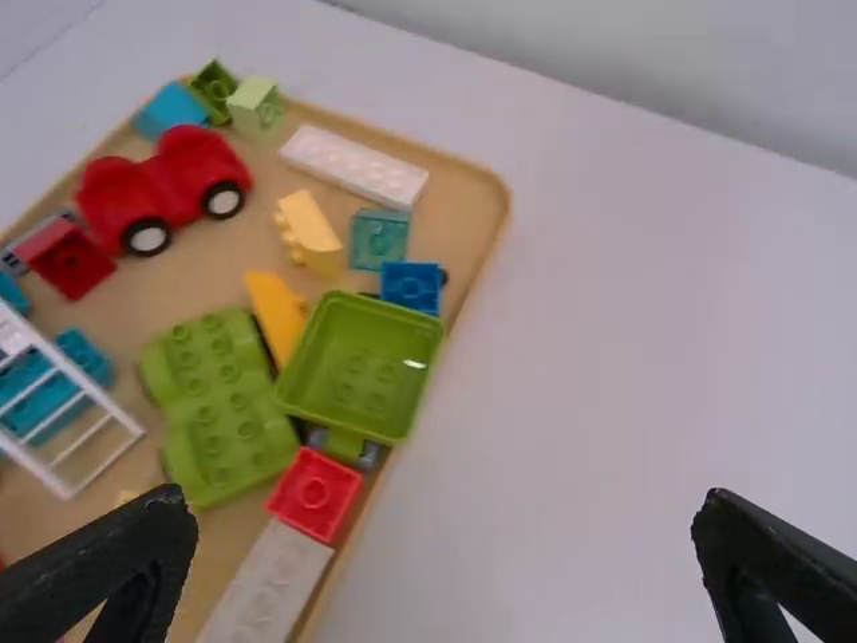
**Check the length of the light yellow brick. Round it. Don't use digits.**
Six centimetres

**Does the light yellow brick or the white plate sit farther from the camera?**
The white plate

**Report the depth value at the red car. Round it. Don't use digits.**
Thirty-two centimetres

